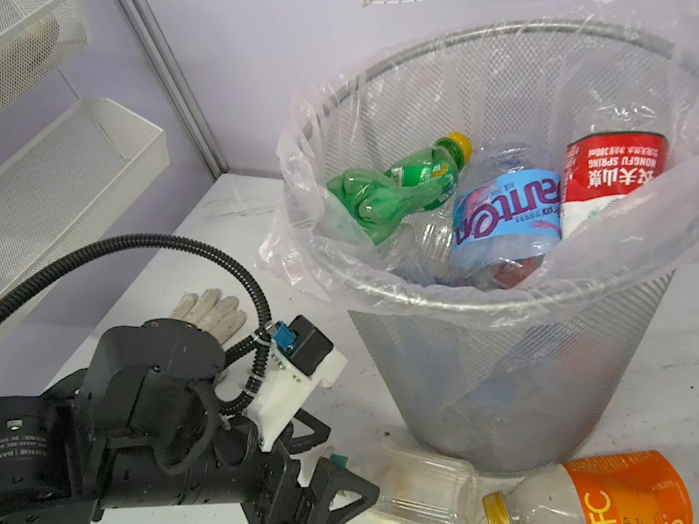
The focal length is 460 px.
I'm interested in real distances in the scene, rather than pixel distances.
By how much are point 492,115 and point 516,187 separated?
0.094 meters

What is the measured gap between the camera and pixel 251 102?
78.9cm

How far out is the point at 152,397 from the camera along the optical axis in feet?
0.814

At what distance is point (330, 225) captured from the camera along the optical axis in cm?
28.5

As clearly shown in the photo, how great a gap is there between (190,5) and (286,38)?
16.2 centimetres

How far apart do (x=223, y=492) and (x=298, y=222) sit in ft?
0.611

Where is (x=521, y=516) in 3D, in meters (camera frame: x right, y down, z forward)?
(0.141, 0.196, 0.362)

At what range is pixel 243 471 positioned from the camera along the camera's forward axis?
31.7cm

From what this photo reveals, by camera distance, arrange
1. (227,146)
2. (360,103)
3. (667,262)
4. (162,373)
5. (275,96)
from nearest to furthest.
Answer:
(667,262), (162,373), (360,103), (275,96), (227,146)

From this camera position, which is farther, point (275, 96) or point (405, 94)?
point (275, 96)

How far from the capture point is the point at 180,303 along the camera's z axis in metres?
0.685

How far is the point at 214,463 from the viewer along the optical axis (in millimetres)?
307

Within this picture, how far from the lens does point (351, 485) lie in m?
0.335

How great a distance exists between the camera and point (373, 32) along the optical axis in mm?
605

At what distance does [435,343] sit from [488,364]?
0.035 meters

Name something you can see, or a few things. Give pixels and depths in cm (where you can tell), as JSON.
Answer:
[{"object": "yellow cap", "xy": [501, 521], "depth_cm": 35.7}, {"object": "green label", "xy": [339, 462]}, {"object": "bin", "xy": [505, 371], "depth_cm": 27.0}]

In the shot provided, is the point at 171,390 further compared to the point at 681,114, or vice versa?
the point at 681,114

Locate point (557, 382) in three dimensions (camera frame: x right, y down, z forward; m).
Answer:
(0.131, 0.072, 0.286)
